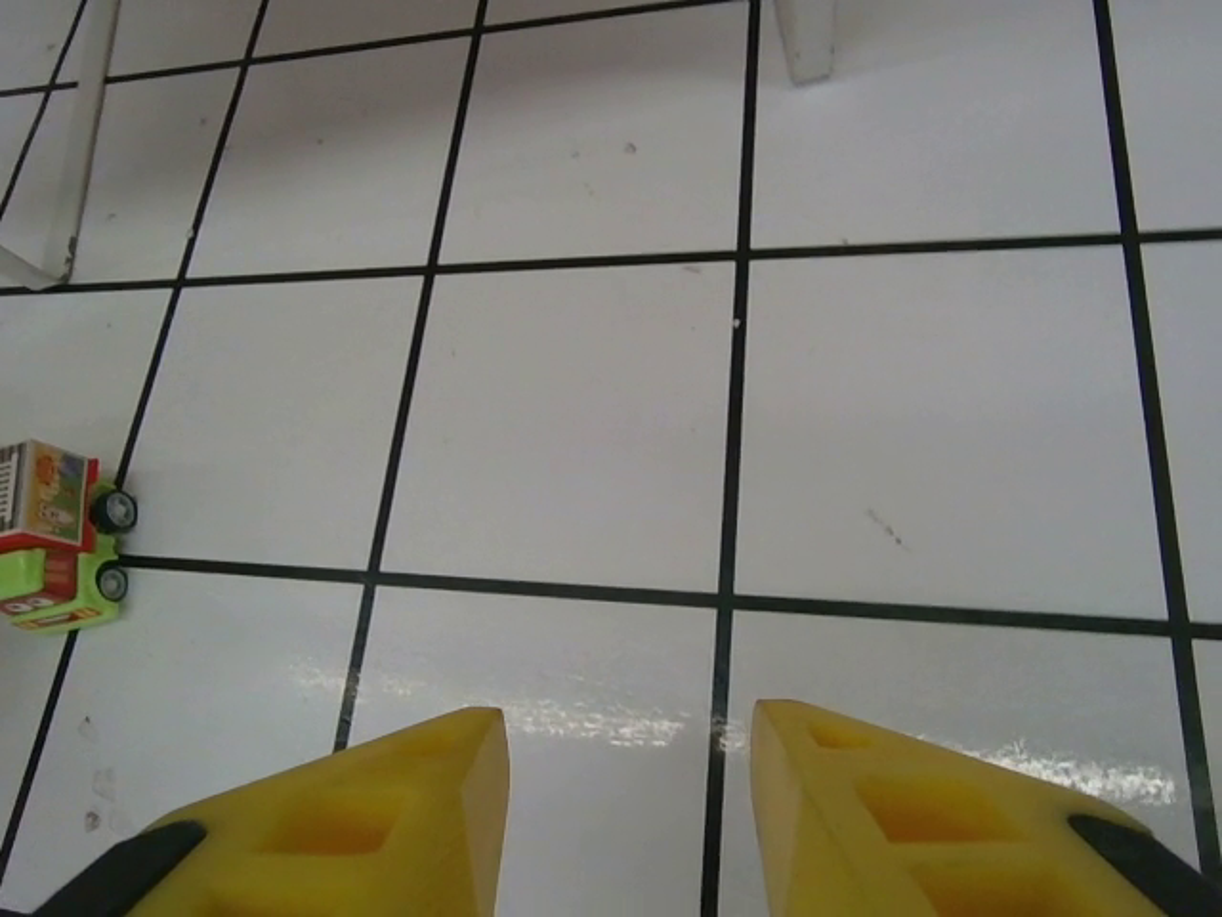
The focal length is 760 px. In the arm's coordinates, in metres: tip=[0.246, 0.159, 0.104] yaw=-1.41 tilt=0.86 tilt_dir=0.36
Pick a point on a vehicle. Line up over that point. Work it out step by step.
Vehicle: at (50, 541)
Where the gripper would land: (720, 751)
Error right in the picture ≈ -0.181 m
Error up in the picture ≈ 0.059 m
Picture right, in the arm's axes = (cos(yaw), sin(yaw)) = (cos(-1.41), sin(-1.41)) = (0.160, -0.987)
Picture up, in the arm's axes = (-sin(yaw), cos(yaw)) = (0.987, 0.160)
Move = error right × picture right + error up × picture up = -0.181 × (0.160, -0.987) + 0.059 × (0.987, 0.160) = (0.029, 0.188) m
Target = tip + move = (0.246, 0.159) + (0.029, 0.188) = (0.275, 0.347) m
Distance to move = √(0.029² + 0.188²) = 0.190 m
Lined up before the move (within 0.02 m)? 0.190 ≥ 0.02, so no
